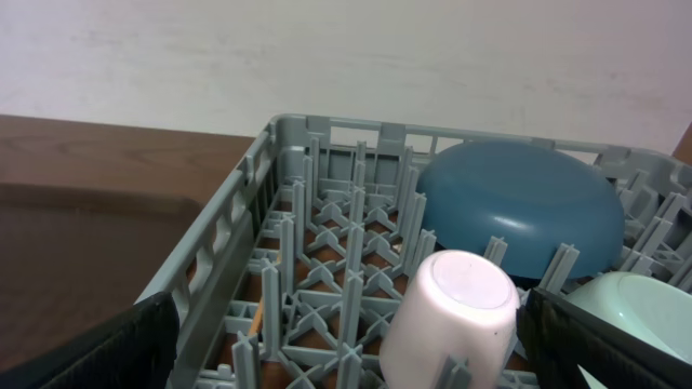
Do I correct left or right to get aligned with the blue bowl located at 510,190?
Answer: right
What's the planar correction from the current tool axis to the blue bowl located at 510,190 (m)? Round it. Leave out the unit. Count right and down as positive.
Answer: [0.15, 0.06]
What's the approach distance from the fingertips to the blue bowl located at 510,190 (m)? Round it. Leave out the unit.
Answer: 0.21
